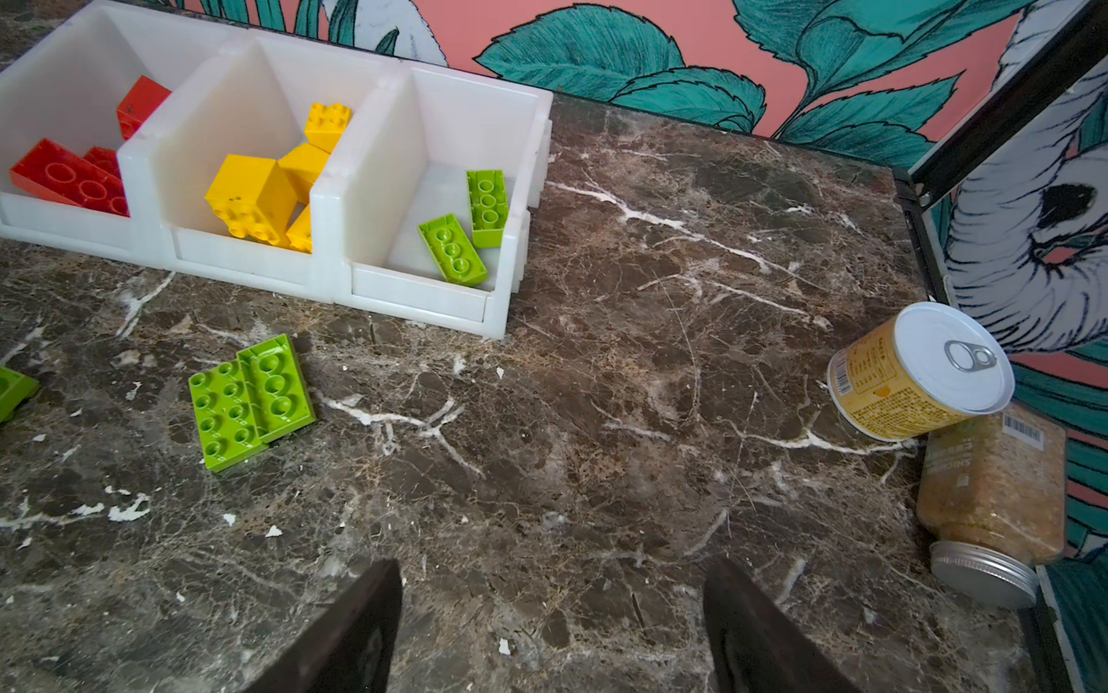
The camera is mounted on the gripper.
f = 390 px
(1) Suppose a haze effect is added that grows stronger toward the bottom of the picture; which of the red lego at (148, 92) or the lime green brick at (271, 367) looks hazier?
Solution: The lime green brick
(2) For a narrow frame that holds only half the photo, left or right, which half should go in so the red lego at (148, 92) is excluded?
Solution: Right
(3) If the red lego at (148, 92) had to be moved to sit on the centre marker, should it go right or left?
Solution: Right
